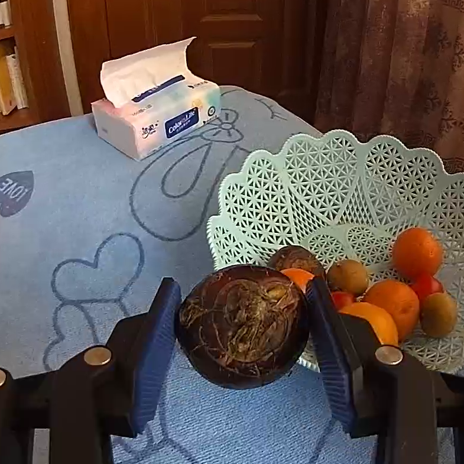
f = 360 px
the tissue pack broader than 10 inches no
Given the round table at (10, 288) and the pale green lattice basket, return the one farther from the camera. the pale green lattice basket
Any idea how far the pale green lattice basket at (365, 182) is from the dark brown round fruit at (244, 333)? 9 inches
